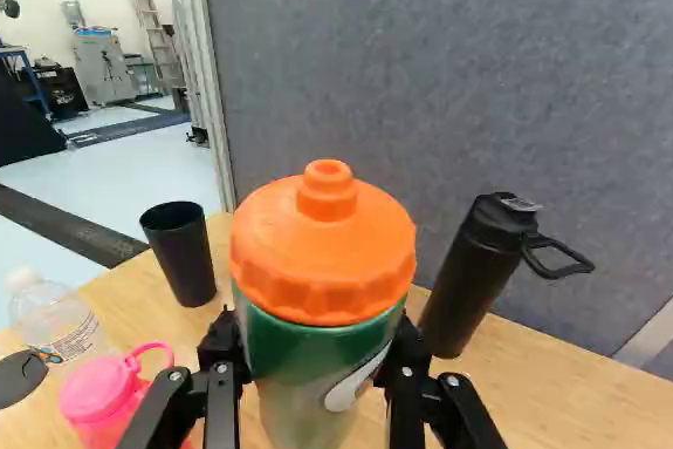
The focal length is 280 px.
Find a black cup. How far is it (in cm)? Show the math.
Pixel: (190, 284)
Opposite edges: (165, 203), (208, 300)
Apparent size = sqrt((208 - 165)^2 + (300 - 203)^2) = 106 px
Physical size ≈ 18.0 cm
Depth = focal length * physical size / apparent size = 280 * 18.0 / 106 = 47.5 cm
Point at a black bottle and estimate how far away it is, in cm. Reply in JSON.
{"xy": [496, 235], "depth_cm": 29.5}
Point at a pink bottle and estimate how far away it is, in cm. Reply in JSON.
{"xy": [101, 395], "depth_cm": 20.7}
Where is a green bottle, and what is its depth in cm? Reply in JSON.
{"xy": [322, 243], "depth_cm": 7.8}
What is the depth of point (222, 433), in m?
0.097
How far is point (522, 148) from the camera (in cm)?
38.3
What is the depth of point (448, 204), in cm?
47.2
